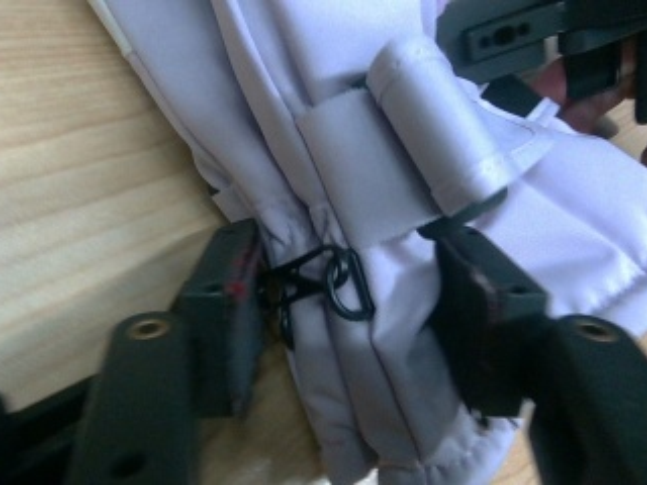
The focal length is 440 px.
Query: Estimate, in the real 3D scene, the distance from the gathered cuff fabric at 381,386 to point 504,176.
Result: 5 cm
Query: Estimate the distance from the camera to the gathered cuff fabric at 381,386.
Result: 9 cm
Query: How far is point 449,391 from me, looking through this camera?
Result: 9 cm
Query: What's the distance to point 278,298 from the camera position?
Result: 9 cm
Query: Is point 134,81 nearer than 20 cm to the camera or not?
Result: Yes
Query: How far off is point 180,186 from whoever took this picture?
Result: 11 cm
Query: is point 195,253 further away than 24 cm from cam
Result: No
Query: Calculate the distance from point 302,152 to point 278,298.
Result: 3 cm
